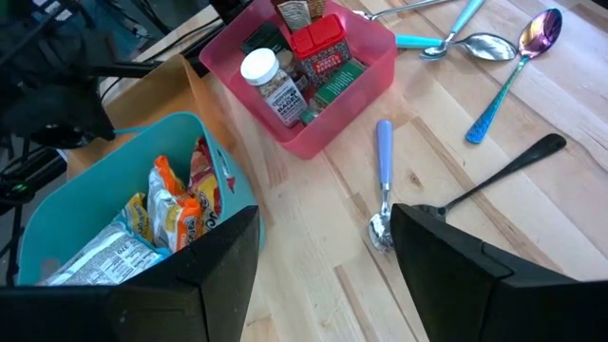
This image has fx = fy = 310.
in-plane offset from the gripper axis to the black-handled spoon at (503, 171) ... right: 19.4 cm; down: 5.6 cm
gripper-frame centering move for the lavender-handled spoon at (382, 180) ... right: 8.0 cm; down: 8.0 cm
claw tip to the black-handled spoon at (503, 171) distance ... 28.2 cm
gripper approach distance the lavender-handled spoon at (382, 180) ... 22.9 cm
